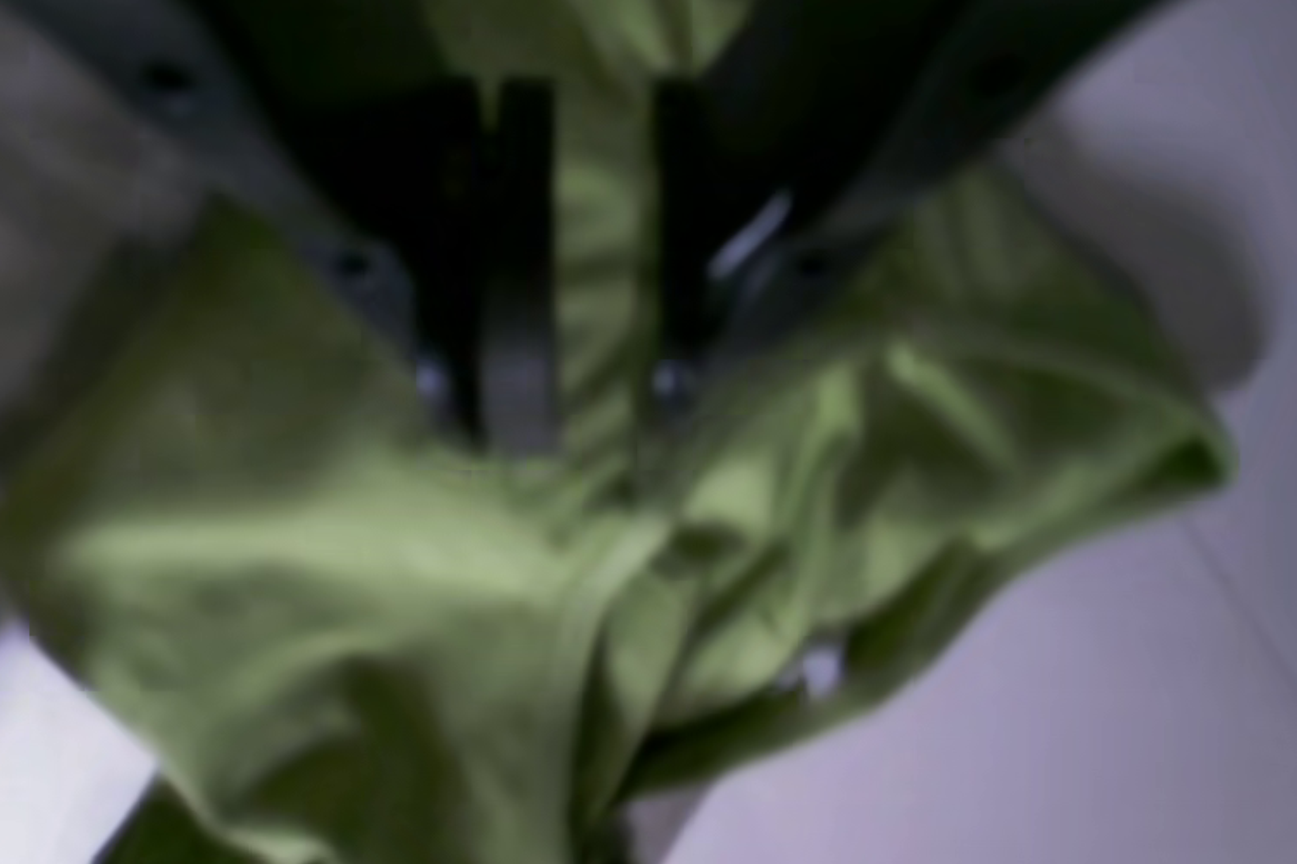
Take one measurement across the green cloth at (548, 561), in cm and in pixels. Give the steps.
True size ≈ 18.8 cm
Opposite edges: (204, 234), (754, 757)
Size in the image = √((754 − 204)² + (757 − 234)²) = 759 px
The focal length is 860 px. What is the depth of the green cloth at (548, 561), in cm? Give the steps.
Depth = focal length × true size / size in the image = 860 × 18.8 / 759 = 21.3 cm
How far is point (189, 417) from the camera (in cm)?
19.4
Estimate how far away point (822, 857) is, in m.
0.27
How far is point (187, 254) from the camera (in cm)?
19.8
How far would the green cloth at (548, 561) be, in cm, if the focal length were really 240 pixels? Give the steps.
Depth = focal length × true size / size in the image = 240 × 18.8 / 759 = 5.9 cm
